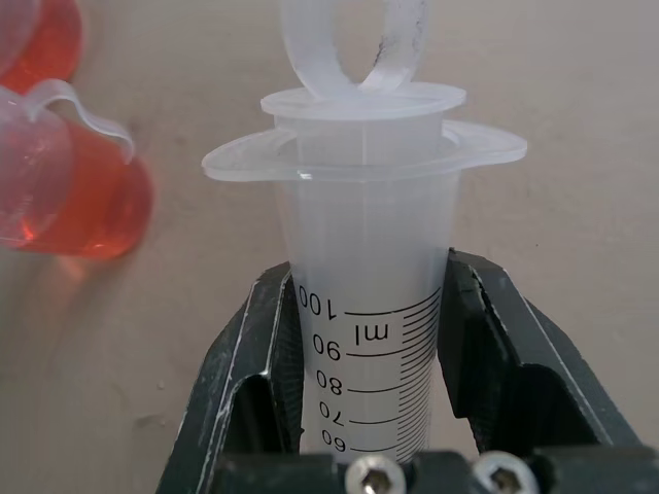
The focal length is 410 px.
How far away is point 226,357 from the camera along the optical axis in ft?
0.209

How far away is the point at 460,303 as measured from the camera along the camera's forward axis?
71 mm

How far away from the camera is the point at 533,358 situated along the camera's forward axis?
59 millimetres

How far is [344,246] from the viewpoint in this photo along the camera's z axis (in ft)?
0.229

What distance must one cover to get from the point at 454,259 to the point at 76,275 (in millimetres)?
219

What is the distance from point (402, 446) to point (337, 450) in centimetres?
1.5

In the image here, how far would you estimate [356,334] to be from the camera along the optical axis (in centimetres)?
7.6

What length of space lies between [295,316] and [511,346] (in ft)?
0.126

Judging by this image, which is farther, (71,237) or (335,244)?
(71,237)

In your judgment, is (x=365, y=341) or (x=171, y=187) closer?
(x=365, y=341)

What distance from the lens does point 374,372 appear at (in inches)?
3.11

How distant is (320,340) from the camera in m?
0.079

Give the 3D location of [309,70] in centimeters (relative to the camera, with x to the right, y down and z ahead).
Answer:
(-0.2, -2.9, 6.6)

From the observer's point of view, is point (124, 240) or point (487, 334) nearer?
point (487, 334)

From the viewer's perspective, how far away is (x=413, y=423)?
8.9 cm

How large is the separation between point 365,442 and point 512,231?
11.0 cm

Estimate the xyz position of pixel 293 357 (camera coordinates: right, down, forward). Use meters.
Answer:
(-0.005, 0.020, 0.075)

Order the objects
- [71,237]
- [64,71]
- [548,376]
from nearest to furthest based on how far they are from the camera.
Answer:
1. [548,376]
2. [71,237]
3. [64,71]

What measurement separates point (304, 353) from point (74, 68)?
264 millimetres

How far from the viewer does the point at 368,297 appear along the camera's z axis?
73 mm

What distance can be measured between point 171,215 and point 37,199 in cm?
5.9

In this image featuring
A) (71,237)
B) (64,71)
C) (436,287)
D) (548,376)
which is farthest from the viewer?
(64,71)

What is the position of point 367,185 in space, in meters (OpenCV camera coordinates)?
(0.007, -0.010, 0.065)
